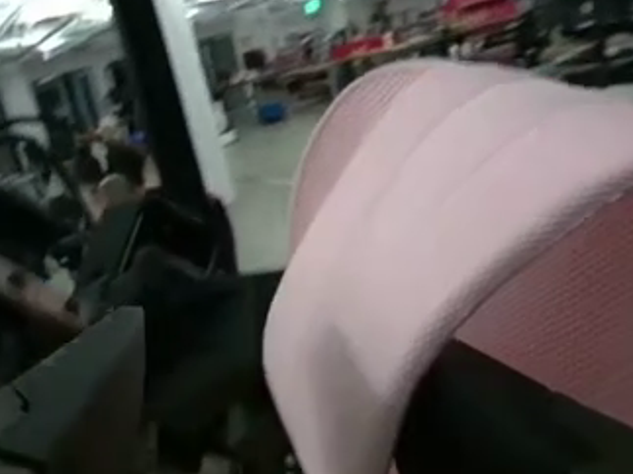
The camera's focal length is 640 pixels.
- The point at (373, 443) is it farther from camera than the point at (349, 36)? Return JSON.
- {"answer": false}
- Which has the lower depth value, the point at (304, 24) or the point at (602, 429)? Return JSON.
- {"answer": "point at (602, 429)"}
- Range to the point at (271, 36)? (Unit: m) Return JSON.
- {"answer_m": 5.65}
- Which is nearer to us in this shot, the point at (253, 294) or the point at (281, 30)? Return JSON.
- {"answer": "point at (253, 294)"}
